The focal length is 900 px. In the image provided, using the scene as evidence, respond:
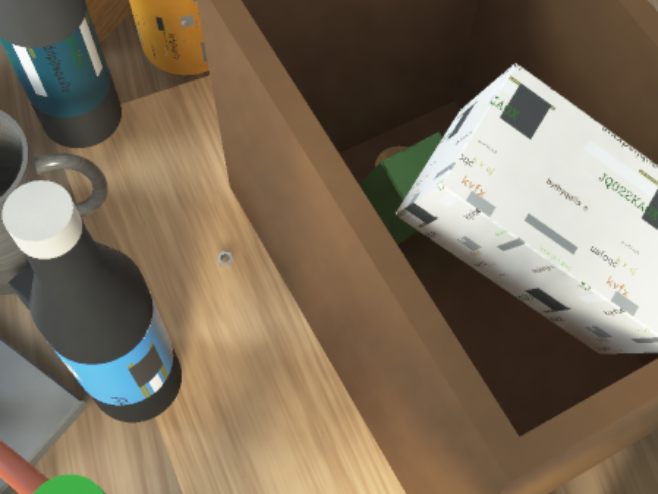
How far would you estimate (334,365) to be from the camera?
1.965ft

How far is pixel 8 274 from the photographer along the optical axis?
0.604 m

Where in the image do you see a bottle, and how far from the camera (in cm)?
[93, 307], 44.7 cm

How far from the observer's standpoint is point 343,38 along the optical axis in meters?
0.563

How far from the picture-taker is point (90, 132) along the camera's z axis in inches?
26.33

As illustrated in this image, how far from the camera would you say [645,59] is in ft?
1.532
